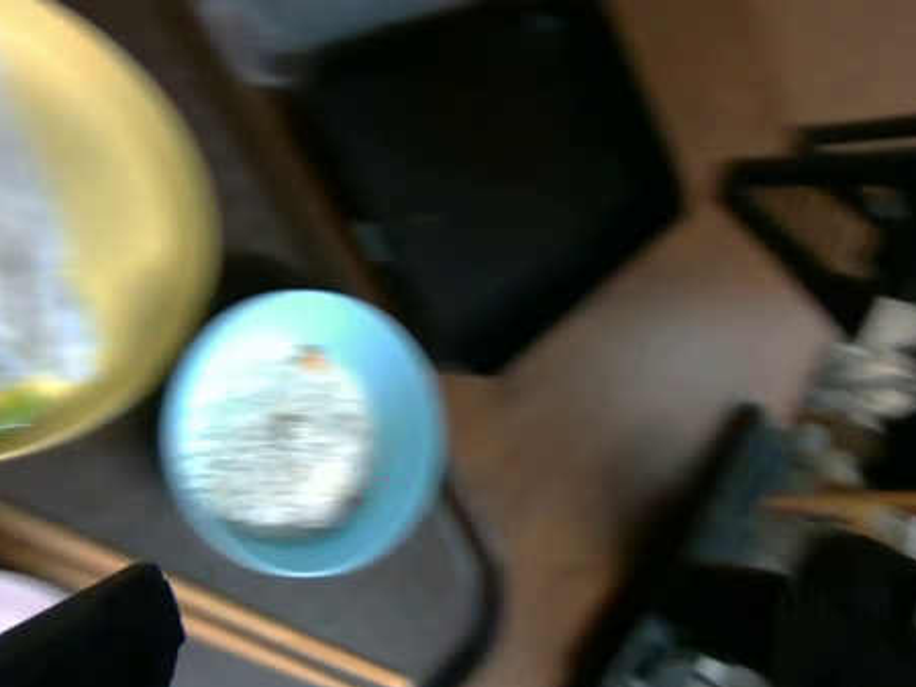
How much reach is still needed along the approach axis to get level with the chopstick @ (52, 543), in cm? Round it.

About 13 centimeters.

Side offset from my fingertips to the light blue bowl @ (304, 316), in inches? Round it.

3 inches left or so.

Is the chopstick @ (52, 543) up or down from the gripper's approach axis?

Move down.

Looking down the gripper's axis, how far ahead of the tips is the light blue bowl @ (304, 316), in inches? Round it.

Close to 8 inches.

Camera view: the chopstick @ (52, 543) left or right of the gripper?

Easy: left.

